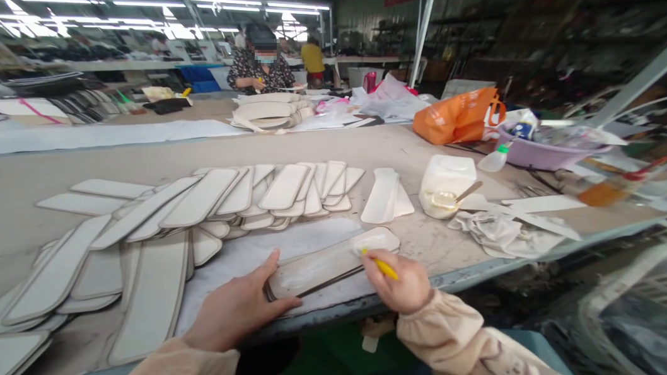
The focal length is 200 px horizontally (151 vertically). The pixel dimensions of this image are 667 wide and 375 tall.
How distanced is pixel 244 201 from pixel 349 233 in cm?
24.5

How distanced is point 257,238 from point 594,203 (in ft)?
2.873

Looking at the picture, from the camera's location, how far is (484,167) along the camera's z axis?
0.603 metres

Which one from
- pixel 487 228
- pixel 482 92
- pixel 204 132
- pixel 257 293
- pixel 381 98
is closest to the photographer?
pixel 257 293

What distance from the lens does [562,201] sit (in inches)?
18.35

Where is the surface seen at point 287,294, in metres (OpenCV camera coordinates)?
(-0.073, 0.224, 0.300)

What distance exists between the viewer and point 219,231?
403 mm

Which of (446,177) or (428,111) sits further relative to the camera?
(428,111)

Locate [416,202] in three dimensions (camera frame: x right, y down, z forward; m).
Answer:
(0.222, 0.053, 0.497)

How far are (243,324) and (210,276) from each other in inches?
6.73

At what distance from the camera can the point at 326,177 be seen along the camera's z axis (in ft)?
1.891

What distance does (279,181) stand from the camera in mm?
522

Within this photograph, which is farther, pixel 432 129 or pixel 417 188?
pixel 432 129

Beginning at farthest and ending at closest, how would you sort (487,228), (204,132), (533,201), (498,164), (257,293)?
(204,132) > (498,164) > (533,201) > (487,228) > (257,293)

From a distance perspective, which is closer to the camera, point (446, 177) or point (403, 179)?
point (446, 177)

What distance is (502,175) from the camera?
584 millimetres

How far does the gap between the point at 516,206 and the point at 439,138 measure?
18.02 inches

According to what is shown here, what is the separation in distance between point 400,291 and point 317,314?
152 mm

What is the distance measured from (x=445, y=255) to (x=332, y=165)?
462mm

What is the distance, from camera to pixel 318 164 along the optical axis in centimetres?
65.1

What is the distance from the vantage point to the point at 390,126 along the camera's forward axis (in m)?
0.996

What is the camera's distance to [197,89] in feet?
12.747

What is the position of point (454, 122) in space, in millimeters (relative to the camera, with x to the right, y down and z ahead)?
(496, -353, 786)
